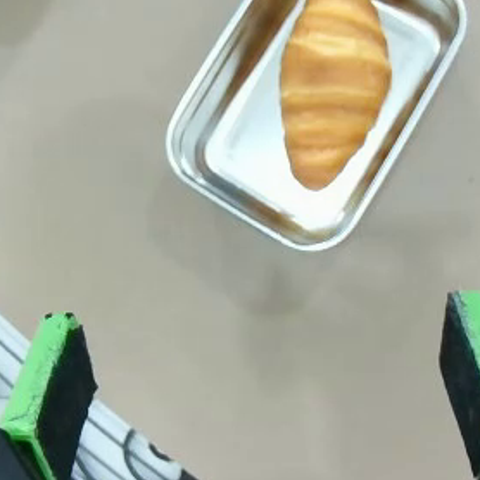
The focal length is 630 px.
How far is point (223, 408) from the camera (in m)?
0.413
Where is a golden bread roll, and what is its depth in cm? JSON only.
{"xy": [335, 71], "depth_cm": 37.1}
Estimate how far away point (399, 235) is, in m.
0.403
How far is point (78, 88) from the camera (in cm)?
45.7
